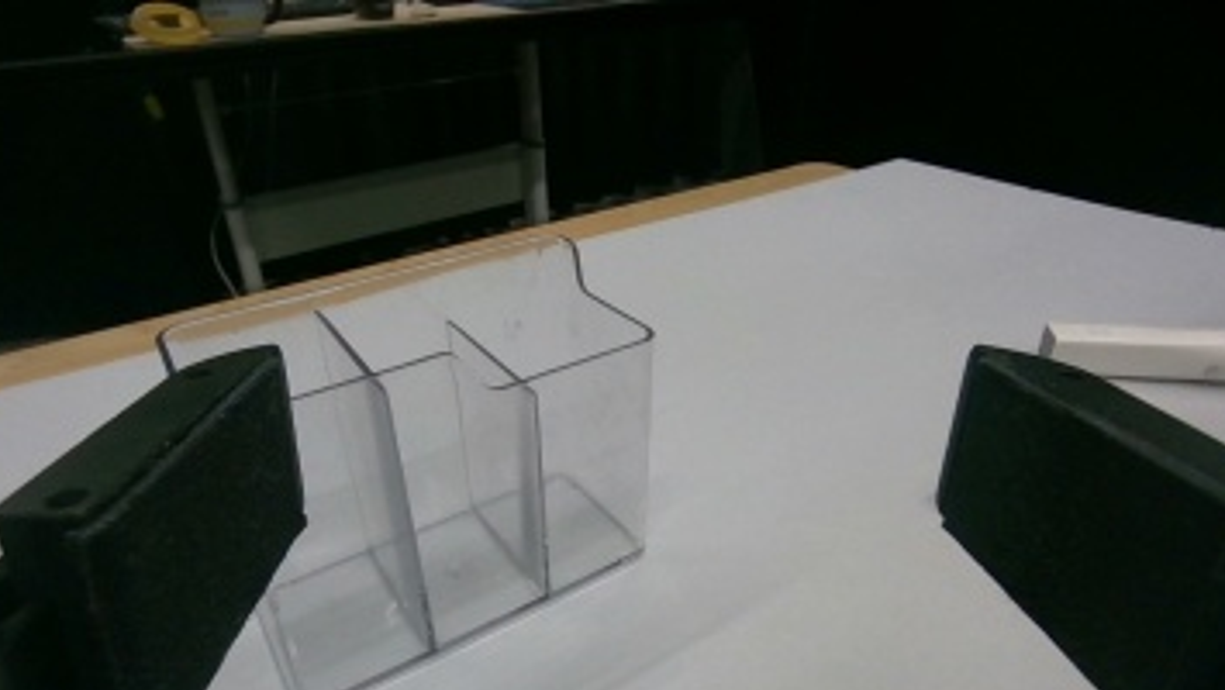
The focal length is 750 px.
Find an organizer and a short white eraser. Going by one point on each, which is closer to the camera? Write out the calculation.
Organizer: at (471, 526), depth ≈ 21.6 cm
Short white eraser: at (1126, 353), depth ≈ 34.7 cm
Comparison: 21.6 < 34.7
Answer: organizer
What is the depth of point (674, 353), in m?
0.395
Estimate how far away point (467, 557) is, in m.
0.222
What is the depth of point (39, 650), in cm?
6.0
